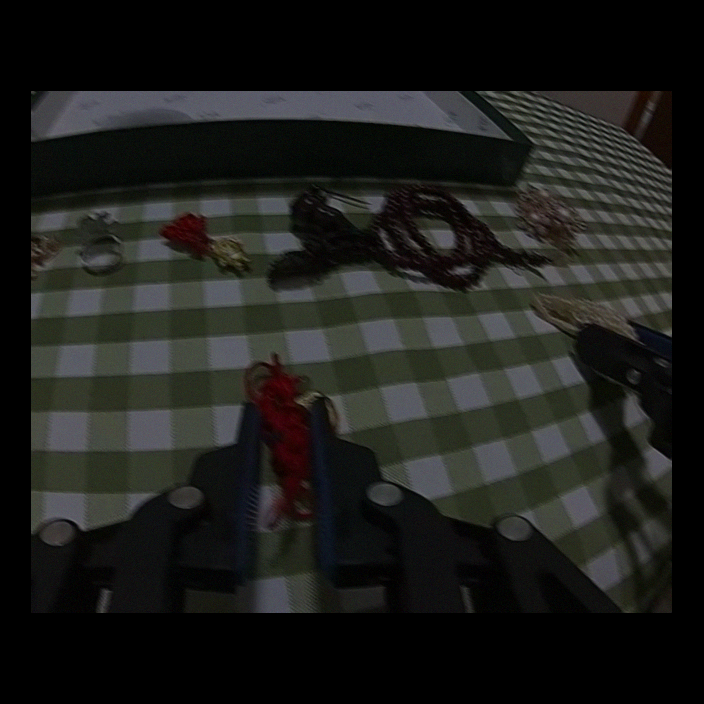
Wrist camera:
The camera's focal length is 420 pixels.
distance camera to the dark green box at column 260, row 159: 20 centimetres
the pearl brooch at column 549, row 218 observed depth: 23 centimetres
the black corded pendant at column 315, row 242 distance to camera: 17 centimetres
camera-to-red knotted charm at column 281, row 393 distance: 13 centimetres
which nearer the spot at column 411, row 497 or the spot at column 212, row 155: The spot at column 411, row 497
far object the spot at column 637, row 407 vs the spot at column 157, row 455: The spot at column 637, row 407
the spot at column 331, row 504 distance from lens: 8 centimetres
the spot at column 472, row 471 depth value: 14 centimetres
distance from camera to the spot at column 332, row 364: 15 centimetres
